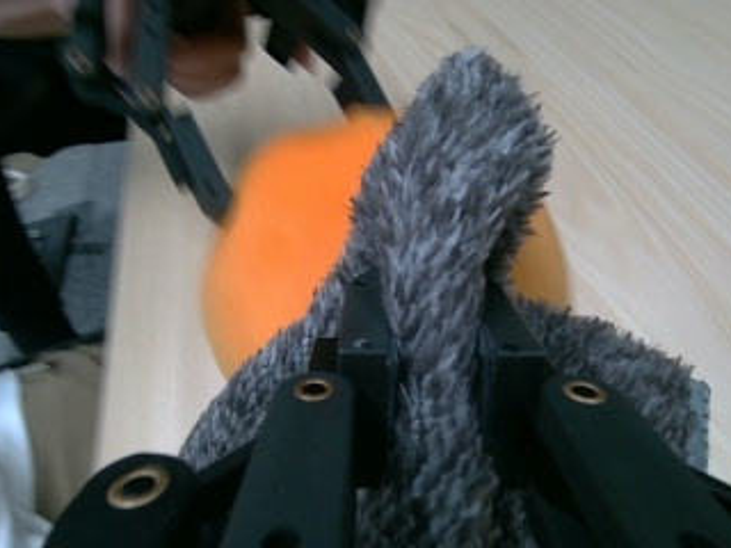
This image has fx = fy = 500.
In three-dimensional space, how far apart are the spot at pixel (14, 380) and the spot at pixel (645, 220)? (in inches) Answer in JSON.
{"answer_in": 15.6}
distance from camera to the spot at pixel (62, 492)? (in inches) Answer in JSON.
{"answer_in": 11.0}
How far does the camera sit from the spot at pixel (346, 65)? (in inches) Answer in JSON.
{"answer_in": 7.6}
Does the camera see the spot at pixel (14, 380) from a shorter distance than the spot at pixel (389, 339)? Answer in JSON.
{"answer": false}
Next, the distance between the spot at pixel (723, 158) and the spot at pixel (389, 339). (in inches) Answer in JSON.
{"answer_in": 10.9}
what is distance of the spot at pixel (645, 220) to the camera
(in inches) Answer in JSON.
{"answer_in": 9.6}
